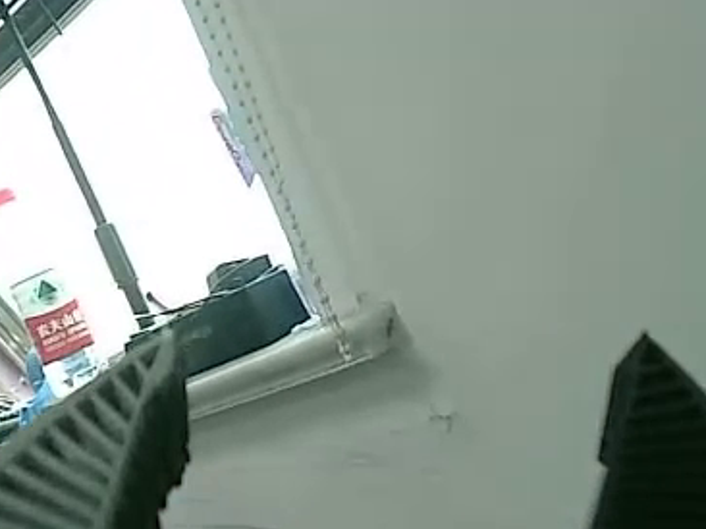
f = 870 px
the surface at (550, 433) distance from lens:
23.1 in
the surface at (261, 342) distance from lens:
28.2 in
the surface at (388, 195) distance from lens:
24.1 in
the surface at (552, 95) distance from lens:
20.9 in
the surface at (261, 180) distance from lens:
25.5 in
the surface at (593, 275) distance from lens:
21.4 in
